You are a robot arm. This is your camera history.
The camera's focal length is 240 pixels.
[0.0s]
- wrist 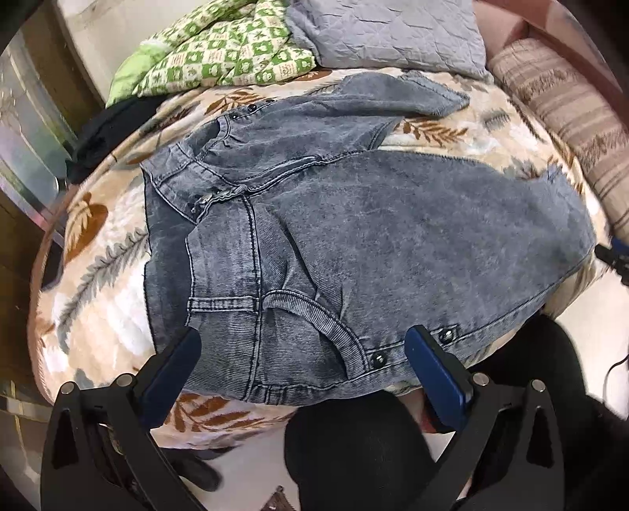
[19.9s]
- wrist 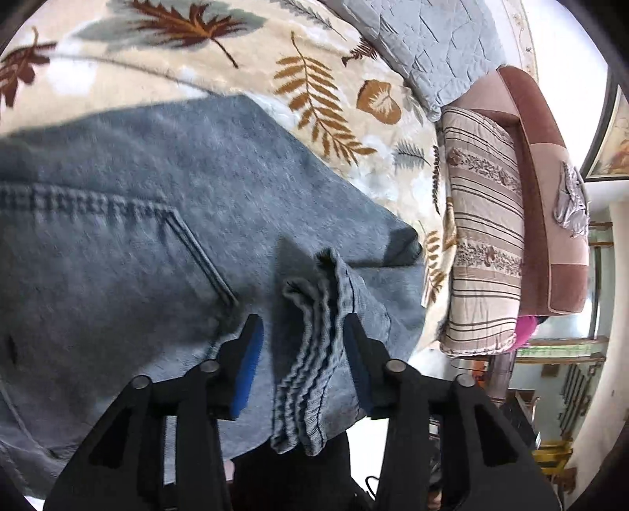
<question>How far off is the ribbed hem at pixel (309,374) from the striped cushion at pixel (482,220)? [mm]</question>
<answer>616</answer>
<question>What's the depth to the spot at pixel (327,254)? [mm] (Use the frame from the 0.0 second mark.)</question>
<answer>181</answer>
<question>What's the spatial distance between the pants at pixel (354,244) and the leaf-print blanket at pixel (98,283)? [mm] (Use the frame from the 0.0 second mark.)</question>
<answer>270</answer>
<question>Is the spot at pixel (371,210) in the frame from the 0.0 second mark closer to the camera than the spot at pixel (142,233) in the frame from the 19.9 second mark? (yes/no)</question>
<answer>No.</answer>
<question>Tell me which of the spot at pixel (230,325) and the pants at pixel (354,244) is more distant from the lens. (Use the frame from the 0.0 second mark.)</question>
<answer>pants at pixel (354,244)</answer>
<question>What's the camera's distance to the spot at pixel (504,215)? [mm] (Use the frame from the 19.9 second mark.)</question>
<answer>507</answer>
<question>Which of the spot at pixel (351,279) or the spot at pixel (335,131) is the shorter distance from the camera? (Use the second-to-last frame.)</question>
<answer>spot at pixel (351,279)</answer>
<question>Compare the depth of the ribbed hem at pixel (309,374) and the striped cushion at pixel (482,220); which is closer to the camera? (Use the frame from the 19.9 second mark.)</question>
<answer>ribbed hem</answer>
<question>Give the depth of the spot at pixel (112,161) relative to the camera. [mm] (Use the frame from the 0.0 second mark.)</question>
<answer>309</answer>
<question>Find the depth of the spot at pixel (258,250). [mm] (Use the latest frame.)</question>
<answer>131</answer>
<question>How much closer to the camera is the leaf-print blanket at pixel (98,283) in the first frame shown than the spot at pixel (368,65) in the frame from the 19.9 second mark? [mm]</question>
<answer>112</answer>
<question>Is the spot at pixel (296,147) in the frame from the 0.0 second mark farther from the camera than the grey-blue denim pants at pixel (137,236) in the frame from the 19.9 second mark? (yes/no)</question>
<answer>Yes.</answer>
